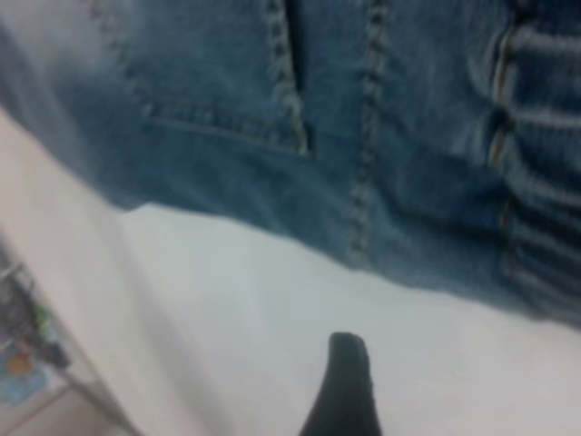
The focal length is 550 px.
(1) Next: the pants located at (300, 118) or the point at (389, 62), which is closer to the camera?
Solution: point at (389, 62)
(2) Between the point at (89, 166) and the point at (18, 417), which is at greater depth?
Solution: point at (18, 417)
(3) distance from camera to the point at (106, 118)? (Unit: centimeters)
Solution: 31.0
(4) which one is more distant the point at (362, 100) or the point at (279, 182)
Solution: point at (279, 182)
(5) I'd like the distance from the camera to the point at (327, 240). (Unit: centimeters)
Solution: 22.2
(6) Estimate the real-world distance between the point at (106, 118) and the pants located at (300, 118). (Unit: centimeters)
Solution: 14.8
